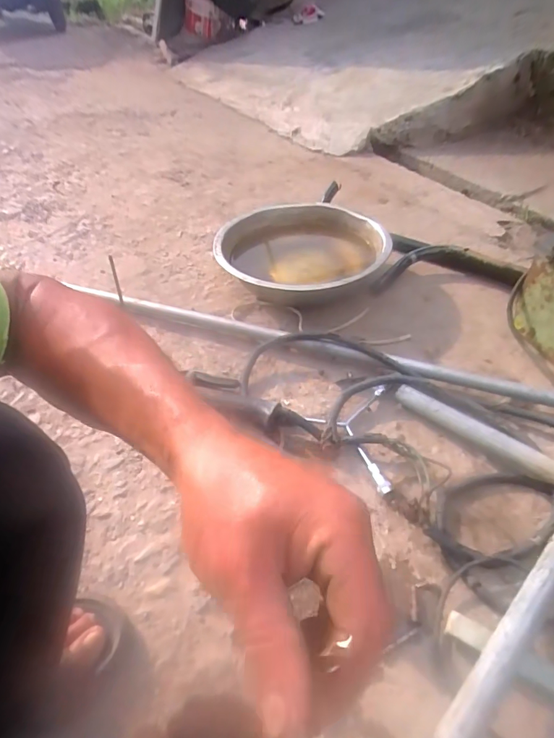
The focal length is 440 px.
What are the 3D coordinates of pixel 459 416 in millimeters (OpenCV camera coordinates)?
(281, 73, 671)

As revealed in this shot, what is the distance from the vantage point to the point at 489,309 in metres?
0.935

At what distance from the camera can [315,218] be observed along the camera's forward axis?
1.139m

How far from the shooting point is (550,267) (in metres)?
0.749

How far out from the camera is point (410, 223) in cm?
125.6

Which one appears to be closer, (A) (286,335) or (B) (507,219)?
(A) (286,335)

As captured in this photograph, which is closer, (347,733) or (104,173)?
(347,733)

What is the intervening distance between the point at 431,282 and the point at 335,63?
6.212 ft

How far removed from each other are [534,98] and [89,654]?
92.45 inches

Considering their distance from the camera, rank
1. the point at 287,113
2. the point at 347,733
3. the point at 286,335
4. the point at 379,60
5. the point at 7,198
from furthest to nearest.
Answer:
the point at 379,60 > the point at 287,113 > the point at 7,198 > the point at 286,335 > the point at 347,733

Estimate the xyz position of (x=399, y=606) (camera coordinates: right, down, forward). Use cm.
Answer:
(14.4, 28.0, 51.4)

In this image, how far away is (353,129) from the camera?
1.638 meters

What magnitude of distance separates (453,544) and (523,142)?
1769 millimetres

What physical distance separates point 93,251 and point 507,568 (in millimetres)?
1180

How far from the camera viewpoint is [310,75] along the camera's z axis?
204.7 cm

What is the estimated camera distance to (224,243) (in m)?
1.080

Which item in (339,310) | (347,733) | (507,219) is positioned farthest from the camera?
(507,219)

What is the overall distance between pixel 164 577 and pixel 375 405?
16.72 inches

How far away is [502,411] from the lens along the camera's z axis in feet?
2.328

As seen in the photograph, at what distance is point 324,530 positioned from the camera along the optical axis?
17.7cm

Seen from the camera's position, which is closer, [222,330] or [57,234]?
[222,330]

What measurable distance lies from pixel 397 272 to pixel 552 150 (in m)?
1.152

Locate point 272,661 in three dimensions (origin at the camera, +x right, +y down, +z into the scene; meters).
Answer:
(-0.002, 0.109, 0.162)
